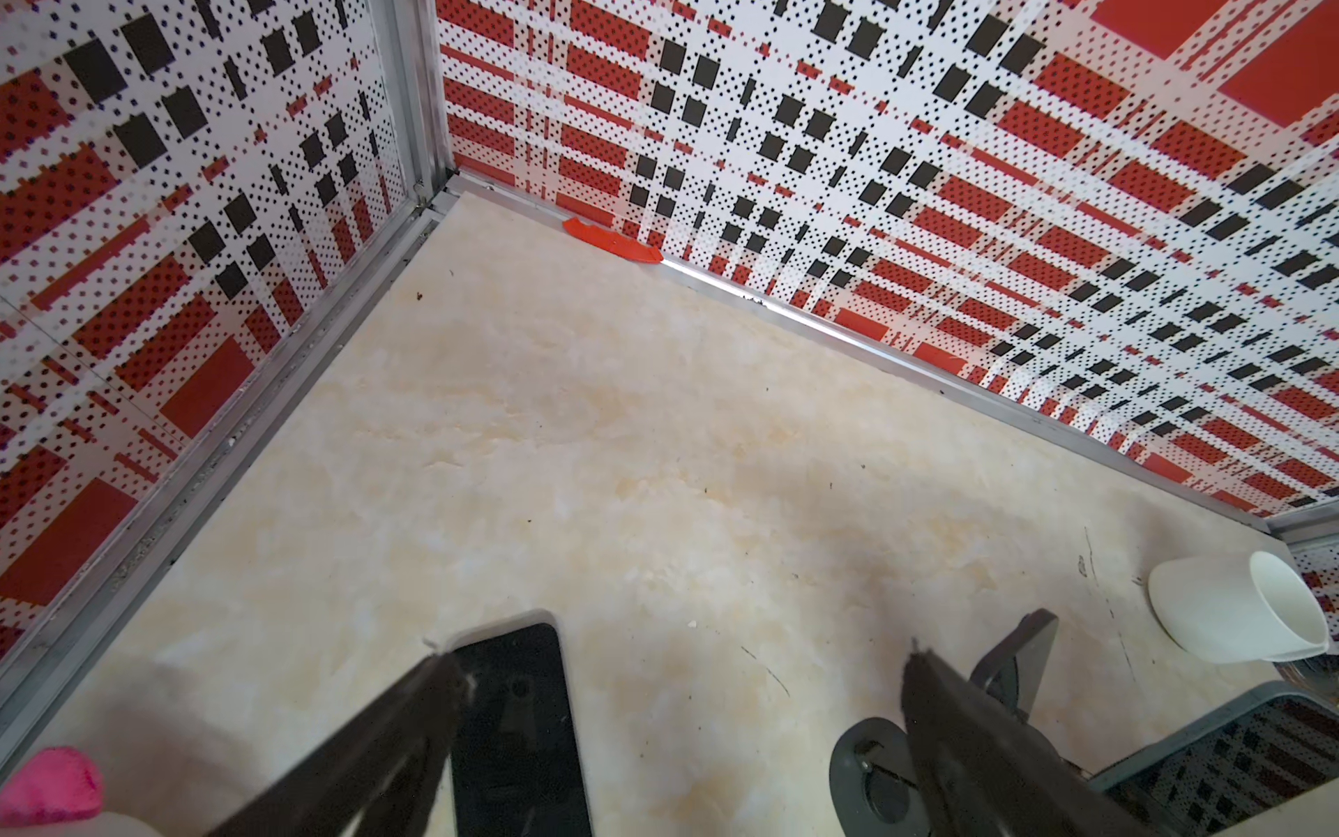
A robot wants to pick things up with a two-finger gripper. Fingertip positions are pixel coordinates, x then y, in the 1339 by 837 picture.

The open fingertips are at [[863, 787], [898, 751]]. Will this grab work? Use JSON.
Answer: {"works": true}

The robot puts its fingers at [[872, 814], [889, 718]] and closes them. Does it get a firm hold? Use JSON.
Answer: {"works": true}

